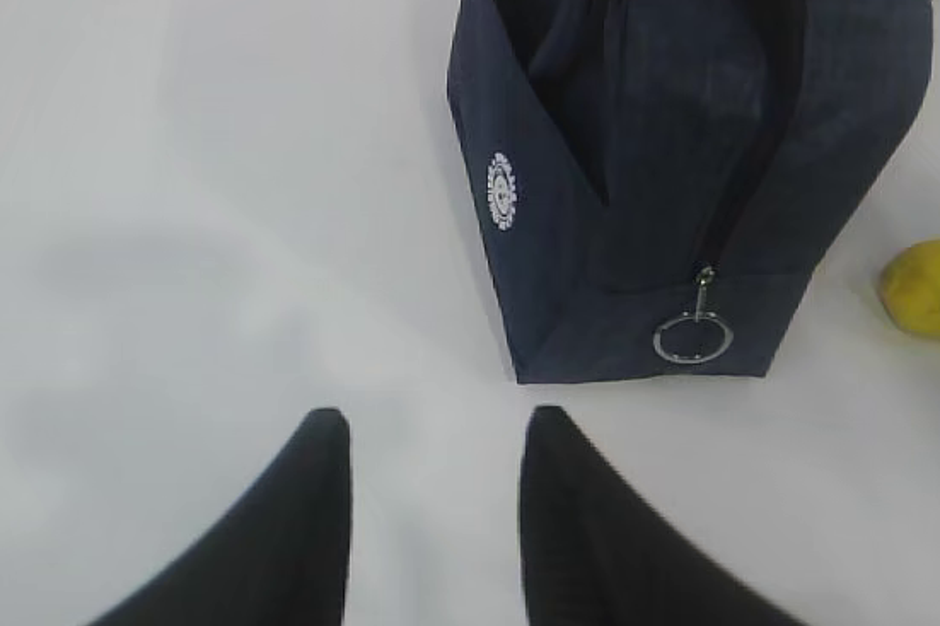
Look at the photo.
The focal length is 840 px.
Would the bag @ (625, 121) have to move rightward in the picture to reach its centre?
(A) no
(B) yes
(A)
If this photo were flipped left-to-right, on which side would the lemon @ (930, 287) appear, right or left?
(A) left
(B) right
(A)
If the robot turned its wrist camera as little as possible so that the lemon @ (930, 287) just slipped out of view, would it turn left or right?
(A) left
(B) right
(A)
